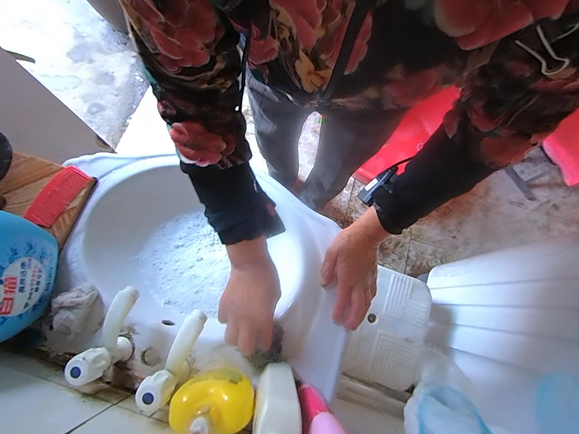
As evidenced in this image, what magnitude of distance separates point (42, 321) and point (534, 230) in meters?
1.785

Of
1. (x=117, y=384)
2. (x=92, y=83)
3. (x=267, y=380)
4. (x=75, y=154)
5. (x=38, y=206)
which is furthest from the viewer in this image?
(x=92, y=83)

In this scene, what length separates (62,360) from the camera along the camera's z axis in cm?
42.8

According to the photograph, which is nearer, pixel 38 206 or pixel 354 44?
pixel 354 44

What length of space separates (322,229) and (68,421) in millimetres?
429

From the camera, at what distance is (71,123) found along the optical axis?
2.462 ft

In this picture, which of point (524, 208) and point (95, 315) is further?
point (524, 208)

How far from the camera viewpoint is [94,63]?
1.572 metres

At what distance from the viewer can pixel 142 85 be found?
1515 mm

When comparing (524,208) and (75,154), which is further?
(524,208)

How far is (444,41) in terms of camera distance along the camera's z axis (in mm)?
179

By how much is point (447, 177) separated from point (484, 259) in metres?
0.514

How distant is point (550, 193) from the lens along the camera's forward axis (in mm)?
1387

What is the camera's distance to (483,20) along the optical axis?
16.3 cm

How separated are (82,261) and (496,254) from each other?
92.6 centimetres

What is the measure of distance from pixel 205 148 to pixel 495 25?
0.892ft

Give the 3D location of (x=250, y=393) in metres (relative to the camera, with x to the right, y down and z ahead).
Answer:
(-0.052, 0.232, 0.363)

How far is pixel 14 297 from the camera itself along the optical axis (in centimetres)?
37.5

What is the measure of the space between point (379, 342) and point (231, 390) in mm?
457

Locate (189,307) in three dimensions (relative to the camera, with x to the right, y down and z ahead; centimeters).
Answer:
(-18.3, 16.7, 50.6)

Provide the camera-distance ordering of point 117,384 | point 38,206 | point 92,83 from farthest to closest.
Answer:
1. point 92,83
2. point 38,206
3. point 117,384

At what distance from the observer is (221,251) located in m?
0.533

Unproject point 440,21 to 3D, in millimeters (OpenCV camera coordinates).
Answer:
(93, -121, 171)
